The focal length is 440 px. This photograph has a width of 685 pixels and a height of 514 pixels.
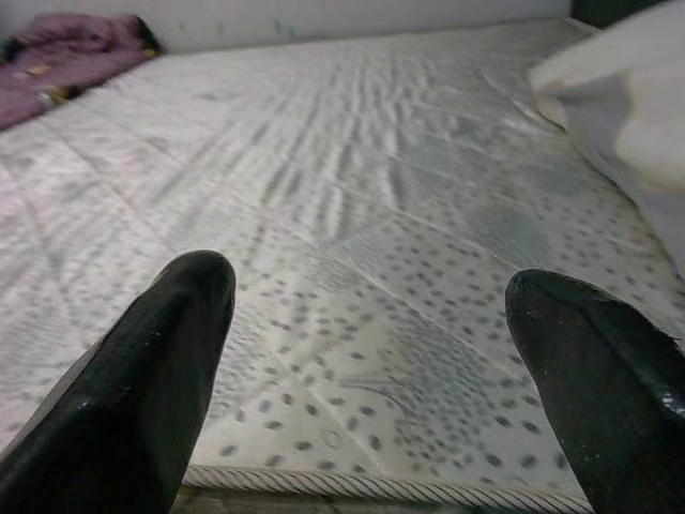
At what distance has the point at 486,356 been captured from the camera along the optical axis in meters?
0.275

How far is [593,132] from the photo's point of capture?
1.481 ft

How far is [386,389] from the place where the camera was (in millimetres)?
260

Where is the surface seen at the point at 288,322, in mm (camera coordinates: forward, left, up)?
(315, 41, -47)

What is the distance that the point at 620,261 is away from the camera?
1.135ft

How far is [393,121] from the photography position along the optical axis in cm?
65.5

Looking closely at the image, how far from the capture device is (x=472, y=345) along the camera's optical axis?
0.926 feet

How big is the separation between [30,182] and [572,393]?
721mm

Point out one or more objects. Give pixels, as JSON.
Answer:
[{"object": "purple blanket", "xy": [75, 48]}]

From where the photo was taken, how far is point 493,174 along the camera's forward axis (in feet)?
1.607

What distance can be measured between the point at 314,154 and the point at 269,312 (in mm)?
304

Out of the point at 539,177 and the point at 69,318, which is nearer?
the point at 69,318

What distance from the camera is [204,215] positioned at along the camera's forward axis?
0.462 meters

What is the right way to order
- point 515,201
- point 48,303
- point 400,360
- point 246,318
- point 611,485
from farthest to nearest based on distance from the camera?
point 515,201
point 48,303
point 246,318
point 400,360
point 611,485

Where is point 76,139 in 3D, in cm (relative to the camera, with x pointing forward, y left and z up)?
(74.8, 46.2, 20.3)

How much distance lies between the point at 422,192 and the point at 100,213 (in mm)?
362

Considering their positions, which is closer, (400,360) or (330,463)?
(330,463)

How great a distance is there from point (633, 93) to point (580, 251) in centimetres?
15.5
